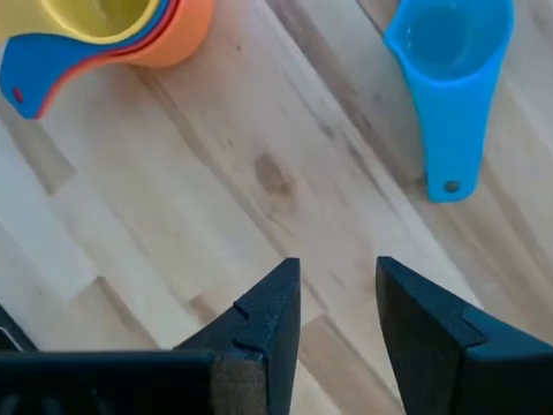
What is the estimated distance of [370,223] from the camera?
250 mm

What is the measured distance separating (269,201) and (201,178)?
51 millimetres

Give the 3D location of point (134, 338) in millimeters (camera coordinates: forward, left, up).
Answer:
(306, 112, -104)

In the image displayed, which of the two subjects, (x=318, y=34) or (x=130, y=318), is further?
(x=130, y=318)

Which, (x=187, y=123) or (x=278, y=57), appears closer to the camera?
(x=278, y=57)

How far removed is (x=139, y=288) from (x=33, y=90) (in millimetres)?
153

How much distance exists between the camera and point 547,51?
20.8 centimetres

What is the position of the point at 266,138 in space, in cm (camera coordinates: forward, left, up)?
(25.4, 0.6, 4.6)

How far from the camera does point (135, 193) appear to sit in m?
0.282

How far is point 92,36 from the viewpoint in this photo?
0.204m

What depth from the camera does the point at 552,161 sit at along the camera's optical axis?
0.218 m

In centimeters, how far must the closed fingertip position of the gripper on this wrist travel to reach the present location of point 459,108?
14.8

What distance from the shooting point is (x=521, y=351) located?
2.13 inches

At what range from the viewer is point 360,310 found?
263 millimetres

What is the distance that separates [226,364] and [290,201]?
0.222m

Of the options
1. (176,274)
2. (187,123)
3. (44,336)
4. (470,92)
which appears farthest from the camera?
(44,336)

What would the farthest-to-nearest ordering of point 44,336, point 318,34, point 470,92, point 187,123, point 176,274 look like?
point 44,336, point 176,274, point 187,123, point 318,34, point 470,92

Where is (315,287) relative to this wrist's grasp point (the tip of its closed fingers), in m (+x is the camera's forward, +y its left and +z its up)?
(0.158, -0.009, -0.038)

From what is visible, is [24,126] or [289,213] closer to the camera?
[289,213]

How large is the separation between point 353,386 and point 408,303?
0.755 feet

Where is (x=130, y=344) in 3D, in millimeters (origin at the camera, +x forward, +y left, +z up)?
(307, 116, -110)

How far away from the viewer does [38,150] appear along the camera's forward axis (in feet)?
0.958

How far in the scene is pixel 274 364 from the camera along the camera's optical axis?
6.3 cm

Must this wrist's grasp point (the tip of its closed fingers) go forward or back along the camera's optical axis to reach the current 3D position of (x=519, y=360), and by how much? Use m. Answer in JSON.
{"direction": "back", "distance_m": 0.064}

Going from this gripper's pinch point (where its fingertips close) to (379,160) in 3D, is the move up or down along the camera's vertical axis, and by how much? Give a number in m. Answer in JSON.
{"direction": "up", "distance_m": 0.050}

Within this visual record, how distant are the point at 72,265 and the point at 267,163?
178 millimetres

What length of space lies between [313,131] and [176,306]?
0.167m
